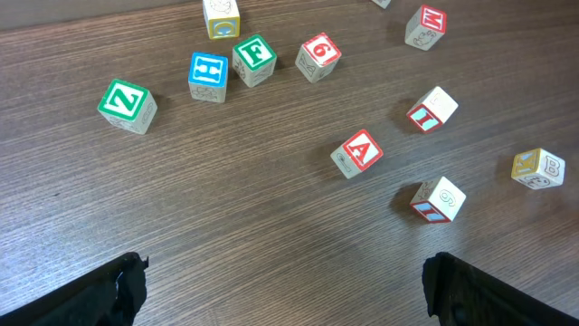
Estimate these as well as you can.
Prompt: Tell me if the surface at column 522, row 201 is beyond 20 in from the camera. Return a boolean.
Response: False

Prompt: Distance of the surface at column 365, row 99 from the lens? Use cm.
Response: 30.6 cm, roughly.

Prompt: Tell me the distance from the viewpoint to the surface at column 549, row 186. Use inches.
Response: I'd say 11.7 in.

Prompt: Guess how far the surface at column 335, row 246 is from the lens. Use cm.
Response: 25.9 cm or so.

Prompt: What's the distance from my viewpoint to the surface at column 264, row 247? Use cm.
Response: Close to 24.8 cm.

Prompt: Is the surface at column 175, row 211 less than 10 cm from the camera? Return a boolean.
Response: False

